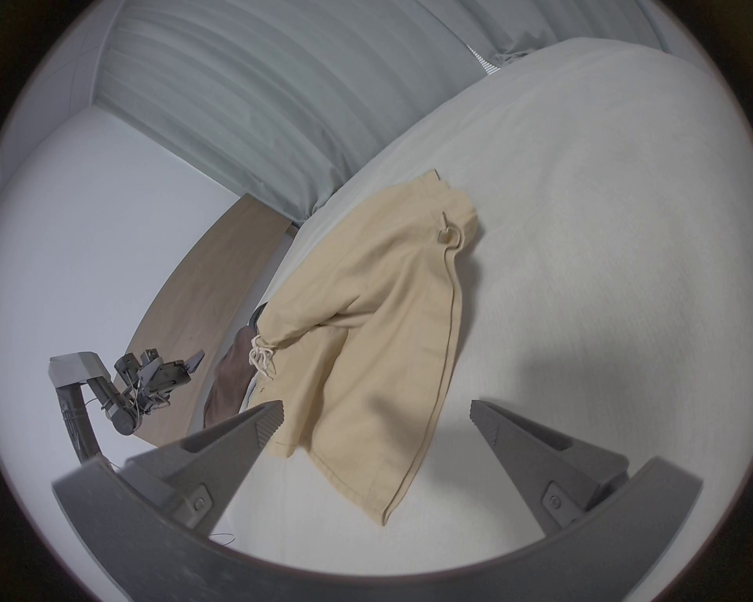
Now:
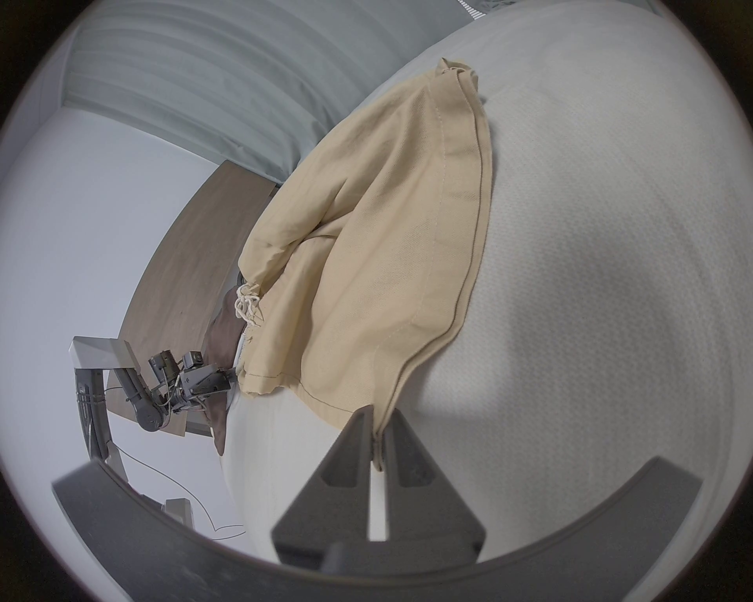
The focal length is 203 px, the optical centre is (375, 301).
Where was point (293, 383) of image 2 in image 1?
[304, 443]
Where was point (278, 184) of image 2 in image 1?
[294, 222]
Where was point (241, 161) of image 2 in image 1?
[261, 196]
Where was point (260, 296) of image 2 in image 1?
[274, 351]
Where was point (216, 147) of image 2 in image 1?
[238, 180]
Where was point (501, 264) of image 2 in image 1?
[459, 416]
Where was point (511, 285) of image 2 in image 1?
[461, 434]
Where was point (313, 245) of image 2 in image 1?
[329, 334]
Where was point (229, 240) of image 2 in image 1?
[243, 273]
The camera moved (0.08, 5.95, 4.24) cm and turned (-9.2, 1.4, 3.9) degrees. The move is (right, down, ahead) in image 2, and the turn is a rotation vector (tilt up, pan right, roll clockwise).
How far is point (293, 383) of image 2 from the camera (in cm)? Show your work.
In image 1: (304, 443)
Lens distortion: too large to triangulate
Depth ≈ 16.2 cm
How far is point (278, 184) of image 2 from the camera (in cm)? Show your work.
In image 1: (294, 222)
Lens distortion: too large to triangulate
Depth ≈ 115.9 cm
